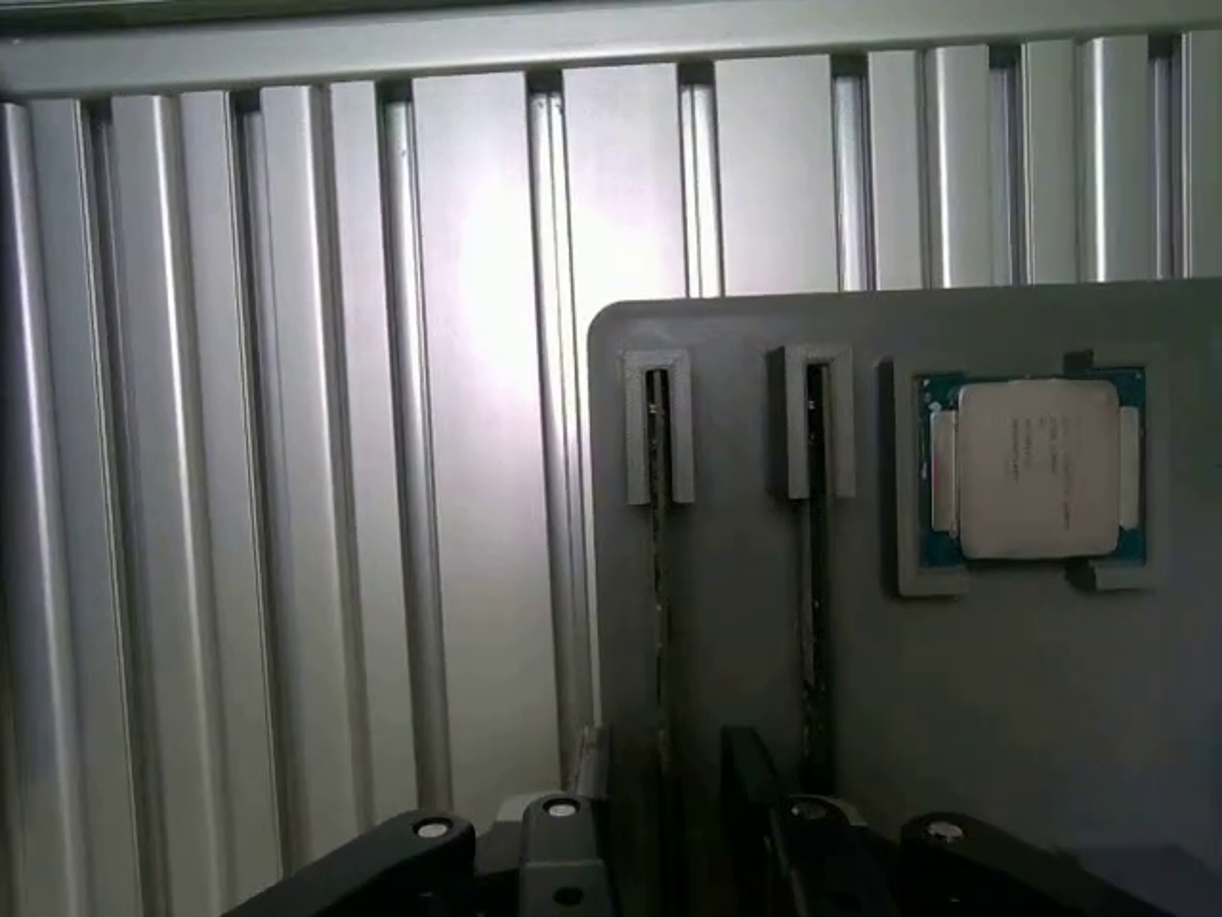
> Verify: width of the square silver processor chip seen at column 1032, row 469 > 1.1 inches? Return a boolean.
true
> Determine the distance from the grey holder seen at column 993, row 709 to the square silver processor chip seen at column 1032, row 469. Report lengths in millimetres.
64 millimetres
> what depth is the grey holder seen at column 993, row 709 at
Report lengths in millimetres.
191 millimetres
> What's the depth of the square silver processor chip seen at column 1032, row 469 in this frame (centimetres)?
17.5 centimetres
